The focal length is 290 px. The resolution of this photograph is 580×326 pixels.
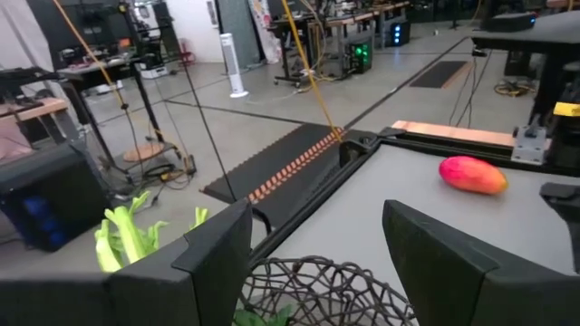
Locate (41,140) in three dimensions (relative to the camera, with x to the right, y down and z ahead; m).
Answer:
(-1.958, -0.196, 2.265)

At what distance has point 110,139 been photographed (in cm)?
337.9

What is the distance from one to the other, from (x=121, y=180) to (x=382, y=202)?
8.685 ft

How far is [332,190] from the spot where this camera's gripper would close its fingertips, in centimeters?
50.2

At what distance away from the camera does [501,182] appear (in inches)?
20.01

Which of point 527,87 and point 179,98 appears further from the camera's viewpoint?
point 179,98

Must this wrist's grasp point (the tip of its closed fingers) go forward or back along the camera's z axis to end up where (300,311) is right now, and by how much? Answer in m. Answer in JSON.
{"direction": "forward", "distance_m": 0.226}

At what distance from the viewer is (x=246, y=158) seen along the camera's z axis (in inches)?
105.00

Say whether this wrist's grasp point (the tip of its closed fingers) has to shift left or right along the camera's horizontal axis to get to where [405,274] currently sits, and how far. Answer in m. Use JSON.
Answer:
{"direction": "right", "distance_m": 0.025}

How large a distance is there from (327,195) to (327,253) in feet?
0.49

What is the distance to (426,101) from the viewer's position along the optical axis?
3271 mm

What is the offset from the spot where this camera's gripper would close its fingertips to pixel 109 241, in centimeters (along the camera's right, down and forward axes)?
(-20.4, 6.1, 20.0)

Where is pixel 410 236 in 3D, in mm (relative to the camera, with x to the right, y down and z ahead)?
(35, 21, 86)

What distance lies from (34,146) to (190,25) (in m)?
4.56

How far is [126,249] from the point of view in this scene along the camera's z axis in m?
0.28

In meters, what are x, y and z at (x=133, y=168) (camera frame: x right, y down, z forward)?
(-1.507, 0.028, 2.776)

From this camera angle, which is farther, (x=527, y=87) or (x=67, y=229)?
(x=527, y=87)

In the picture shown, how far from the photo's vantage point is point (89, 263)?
5.876 ft

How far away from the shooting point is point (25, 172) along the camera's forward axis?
1.80m

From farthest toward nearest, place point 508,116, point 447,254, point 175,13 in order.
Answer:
point 175,13, point 508,116, point 447,254

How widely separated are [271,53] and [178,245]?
6.25 metres

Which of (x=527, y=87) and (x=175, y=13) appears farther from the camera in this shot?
(x=175, y=13)

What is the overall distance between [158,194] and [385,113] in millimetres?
2355

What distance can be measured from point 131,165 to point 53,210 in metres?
0.87

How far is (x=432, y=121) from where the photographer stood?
2810mm

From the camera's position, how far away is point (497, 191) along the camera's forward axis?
51.5 cm

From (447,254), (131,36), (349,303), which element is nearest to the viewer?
(447,254)
